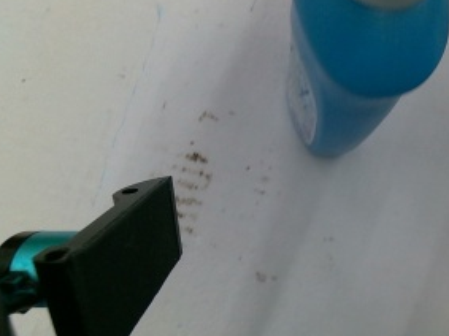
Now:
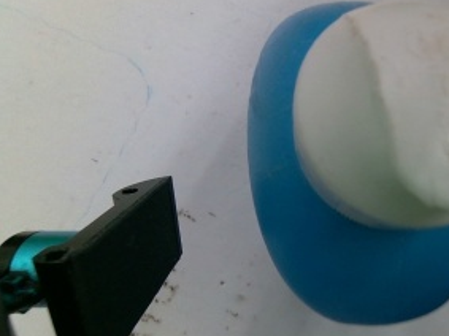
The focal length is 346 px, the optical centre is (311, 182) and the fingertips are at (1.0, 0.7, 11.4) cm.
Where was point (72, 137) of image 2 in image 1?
[97, 56]
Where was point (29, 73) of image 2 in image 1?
[44, 0]
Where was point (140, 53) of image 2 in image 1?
out of view
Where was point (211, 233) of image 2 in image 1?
[233, 129]
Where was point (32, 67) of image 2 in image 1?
out of view
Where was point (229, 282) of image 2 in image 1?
[253, 167]
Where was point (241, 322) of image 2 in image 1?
[268, 197]
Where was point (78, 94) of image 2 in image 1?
[94, 16]
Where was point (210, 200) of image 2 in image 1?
[229, 101]
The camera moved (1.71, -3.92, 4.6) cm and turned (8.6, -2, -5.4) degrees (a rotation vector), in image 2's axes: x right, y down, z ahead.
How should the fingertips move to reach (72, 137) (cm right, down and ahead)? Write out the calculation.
Same point in image 1: (97, 56)
Lens distortion: small
Without the rotation = (97, 56) rotated by (-8.6, 2, 5.4) degrees = (132, 96)
Parallax in x = 132 − 72 = 60 px
Pixels from centre = 132 − 311 = -179 px
Depth = (focal length × move right − pixels from centre × move ahead) / parallax = (346 × 1.71 − (-179) × 4.6) / 60 = (591.66 − (-823.4)) / 60 = 1415.06 / 60 = 23.6 cm
Right of the camera ≈ -16.5 cm
Down from the camera ≈ -3.1 cm
From the fingertips = (right, down, depth) − fingertips = (-16.5, -3.1, 23.6) − (1.0, 0.7, 11.4) = (-17.5, -3.8, 12.2) cm
Between the fingers? no
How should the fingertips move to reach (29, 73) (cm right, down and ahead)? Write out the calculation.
Same point in image 1: (44, 0)
Lens distortion: small
Without the rotation = (44, 0) rotated by (-8.6, 2, 5.4) degrees = (94, 44)
Parallax in x = 94 − 29 = 65 px
Pixels from centre = 94 − 311 = -217 px
Depth = (focal length × move right − pixels from centre × move ahead) / parallax = (346 × 1.71 − (-217) × 4.6) / 65 = (591.66 − (-998.2)) / 65 = 1589.86 / 65 = 24.5 cm
Right of the camera ≈ -20.2 cm
Down from the camera ≈ -7.8 cm
From the fingertips = (right, down, depth) − fingertips = (-20.2, -7.8, 24.5) − (1.0, 0.7, 11.4) = (-21.2, -8.5, 13.1) cm
Between the fingers? no
